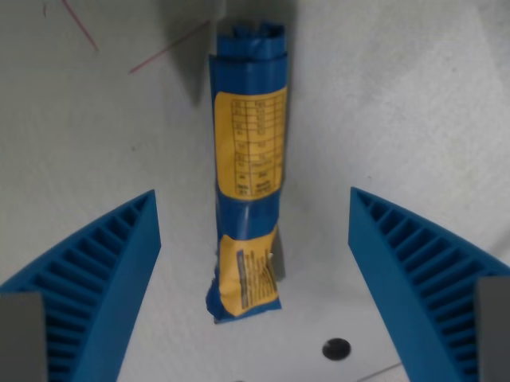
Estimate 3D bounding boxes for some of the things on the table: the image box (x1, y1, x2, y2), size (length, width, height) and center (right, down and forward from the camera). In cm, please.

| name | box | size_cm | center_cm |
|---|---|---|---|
| blue and yellow packet | [206, 23, 288, 322] | [14.9, 3.7, 3.6] | [-0.5, -0.3, 24.1] |

